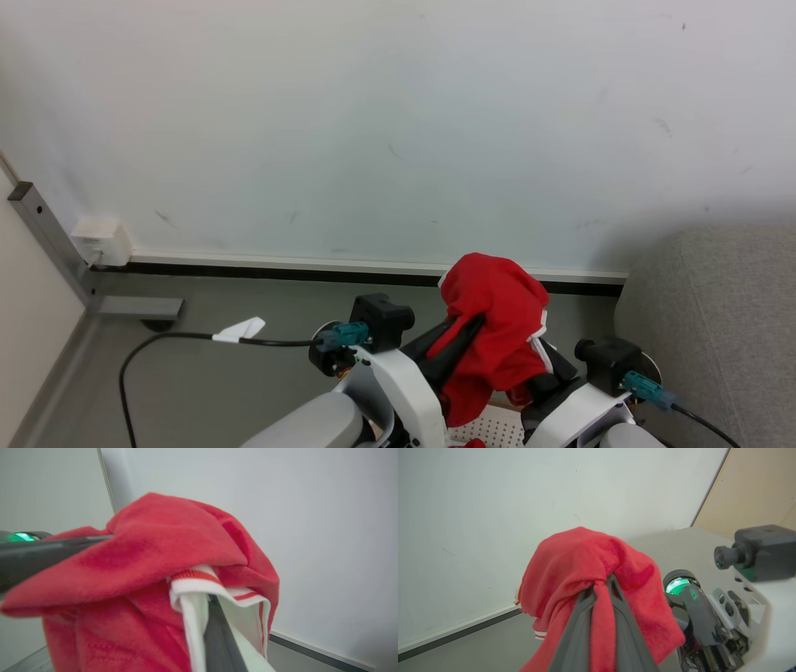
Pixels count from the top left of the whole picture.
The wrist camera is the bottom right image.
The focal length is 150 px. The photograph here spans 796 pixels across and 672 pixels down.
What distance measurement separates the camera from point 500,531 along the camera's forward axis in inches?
18.43

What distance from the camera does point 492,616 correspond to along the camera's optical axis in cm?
60.5

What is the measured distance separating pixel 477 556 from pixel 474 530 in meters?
0.08

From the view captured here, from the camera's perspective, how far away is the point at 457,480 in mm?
347

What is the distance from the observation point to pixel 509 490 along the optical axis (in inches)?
16.82

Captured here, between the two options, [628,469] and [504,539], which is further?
[628,469]

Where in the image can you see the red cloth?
[584, 573]

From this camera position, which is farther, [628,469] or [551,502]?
[628,469]

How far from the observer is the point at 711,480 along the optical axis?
1.23 m

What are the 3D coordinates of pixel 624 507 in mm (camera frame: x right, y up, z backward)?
(140, 300, -766)

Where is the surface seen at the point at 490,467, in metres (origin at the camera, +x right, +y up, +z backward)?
(-0.273, 0.256, -0.376)

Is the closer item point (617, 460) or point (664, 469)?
point (617, 460)

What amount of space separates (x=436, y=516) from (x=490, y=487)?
0.484 ft

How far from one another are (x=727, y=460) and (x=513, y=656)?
72.10 inches

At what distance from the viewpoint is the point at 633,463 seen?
2.144 feet

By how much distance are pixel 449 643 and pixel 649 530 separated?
1179mm

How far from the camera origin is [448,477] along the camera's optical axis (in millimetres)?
334

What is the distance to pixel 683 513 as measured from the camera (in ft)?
3.98
